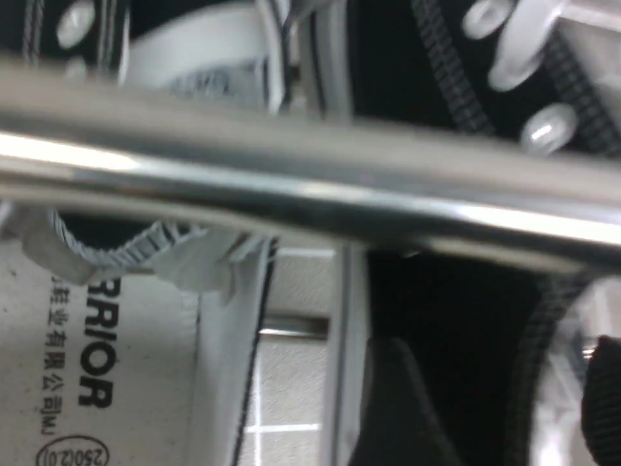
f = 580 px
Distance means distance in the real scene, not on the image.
A straight line from pixel (318, 295) to pixel (607, 325) would be 17 cm long.
Between pixel (598, 358) and pixel (267, 343), the nearer to the camera turns out to be pixel (598, 358).
Of pixel (314, 281) and pixel (607, 325), the one with the larger depth is pixel (607, 325).
Between pixel (267, 343) and pixel (314, 281), the distance is 4 cm.
Along the camera's viewing axis, pixel (306, 307) is 27 cm out.
By my estimate, pixel (319, 285) is 27 cm from the camera.
